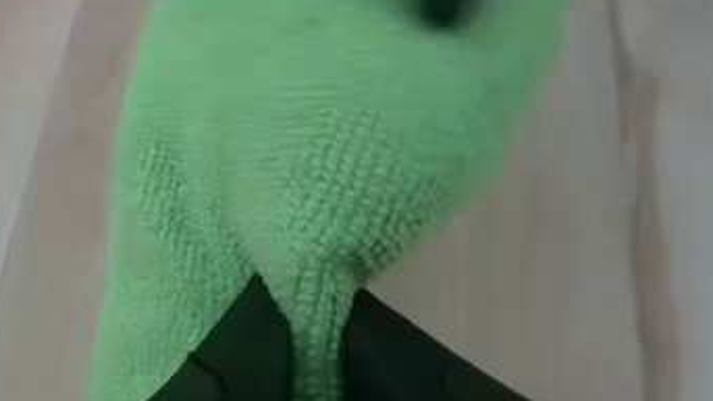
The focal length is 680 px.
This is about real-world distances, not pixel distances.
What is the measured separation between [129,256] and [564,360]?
0.433 ft

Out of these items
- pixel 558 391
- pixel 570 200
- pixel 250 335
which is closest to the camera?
pixel 250 335

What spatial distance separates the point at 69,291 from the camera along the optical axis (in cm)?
19.2

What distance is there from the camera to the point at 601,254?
0.699 feet

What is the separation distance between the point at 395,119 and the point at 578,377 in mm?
130

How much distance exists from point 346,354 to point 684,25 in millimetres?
214

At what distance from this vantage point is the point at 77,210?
20.2cm

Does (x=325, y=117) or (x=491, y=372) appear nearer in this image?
(x=325, y=117)

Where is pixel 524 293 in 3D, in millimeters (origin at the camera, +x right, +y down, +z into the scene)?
(47, 27, 205)

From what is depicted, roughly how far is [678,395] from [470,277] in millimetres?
62

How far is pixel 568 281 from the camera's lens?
20.9cm

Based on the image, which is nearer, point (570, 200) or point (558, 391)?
point (558, 391)

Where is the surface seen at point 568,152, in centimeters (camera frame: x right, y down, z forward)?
(6.5, -1.5, 22.6)

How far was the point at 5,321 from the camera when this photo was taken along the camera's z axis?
186 millimetres

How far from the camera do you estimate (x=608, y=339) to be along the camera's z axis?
0.203 metres

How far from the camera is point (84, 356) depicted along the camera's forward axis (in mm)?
185

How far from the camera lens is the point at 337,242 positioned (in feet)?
0.293

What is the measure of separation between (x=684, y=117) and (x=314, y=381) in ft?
0.625

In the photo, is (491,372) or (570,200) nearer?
(491,372)

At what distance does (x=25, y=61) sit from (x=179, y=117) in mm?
143

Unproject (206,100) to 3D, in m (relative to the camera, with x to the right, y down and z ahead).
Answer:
(-0.025, -0.017, 0.110)

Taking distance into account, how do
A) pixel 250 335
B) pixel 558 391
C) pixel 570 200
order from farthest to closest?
pixel 570 200 → pixel 558 391 → pixel 250 335

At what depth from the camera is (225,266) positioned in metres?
0.107
